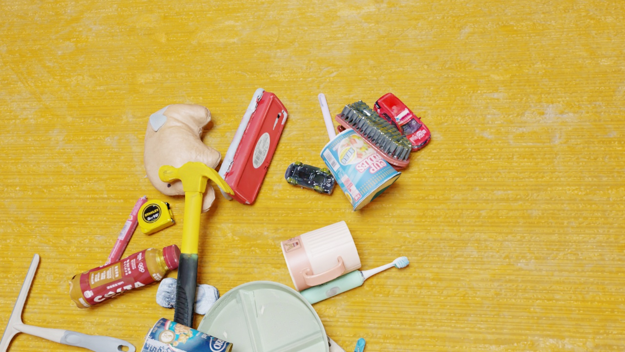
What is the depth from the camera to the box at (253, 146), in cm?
79.2
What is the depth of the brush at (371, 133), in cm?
77.3
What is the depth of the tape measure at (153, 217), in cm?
79.4
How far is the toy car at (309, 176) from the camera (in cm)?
77.7
